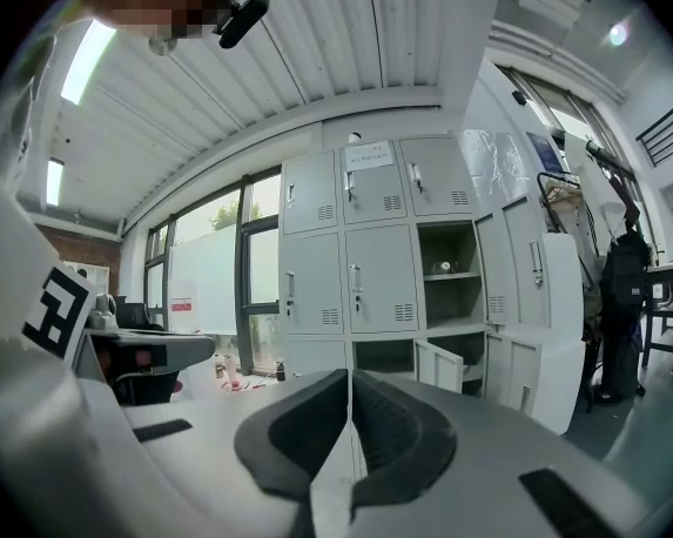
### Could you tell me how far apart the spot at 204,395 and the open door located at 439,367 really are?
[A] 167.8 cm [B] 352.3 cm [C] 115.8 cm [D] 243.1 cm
A

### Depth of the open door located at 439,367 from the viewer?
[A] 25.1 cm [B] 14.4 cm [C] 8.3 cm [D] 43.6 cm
D

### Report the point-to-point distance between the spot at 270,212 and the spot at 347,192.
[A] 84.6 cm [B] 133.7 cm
B

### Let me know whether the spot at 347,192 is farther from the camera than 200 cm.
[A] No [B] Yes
A

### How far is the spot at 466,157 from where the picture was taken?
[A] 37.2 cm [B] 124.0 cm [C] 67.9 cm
C

